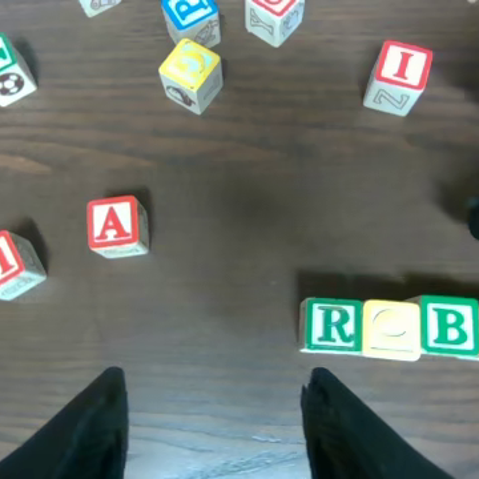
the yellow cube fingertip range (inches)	8.9
